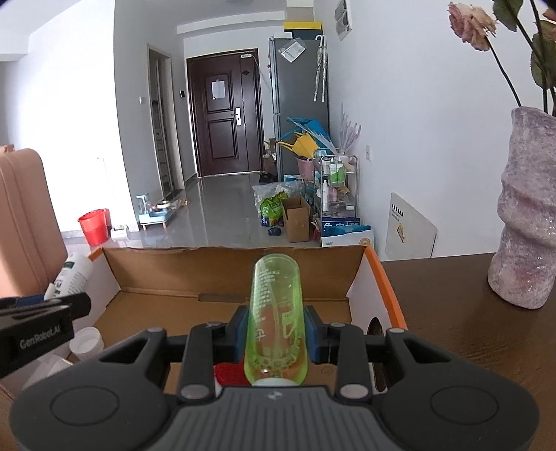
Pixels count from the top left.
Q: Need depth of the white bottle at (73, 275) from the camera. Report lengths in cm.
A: 17.1 centimetres
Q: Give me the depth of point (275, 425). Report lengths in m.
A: 0.043 metres
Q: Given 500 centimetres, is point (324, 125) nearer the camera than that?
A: Yes
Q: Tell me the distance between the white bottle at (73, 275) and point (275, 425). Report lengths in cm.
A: 20.8 centimetres
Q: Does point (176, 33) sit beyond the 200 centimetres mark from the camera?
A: Yes
